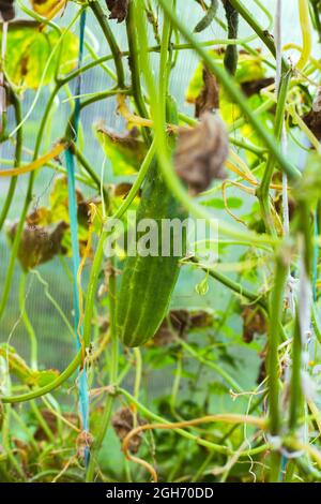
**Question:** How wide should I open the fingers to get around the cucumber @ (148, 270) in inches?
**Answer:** approximately 1.8 inches

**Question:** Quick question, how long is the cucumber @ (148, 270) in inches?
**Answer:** approximately 8.3 inches

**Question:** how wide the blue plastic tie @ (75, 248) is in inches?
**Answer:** approximately 0.2 inches

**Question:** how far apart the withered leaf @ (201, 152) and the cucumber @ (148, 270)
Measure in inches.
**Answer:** approximately 12.3 inches

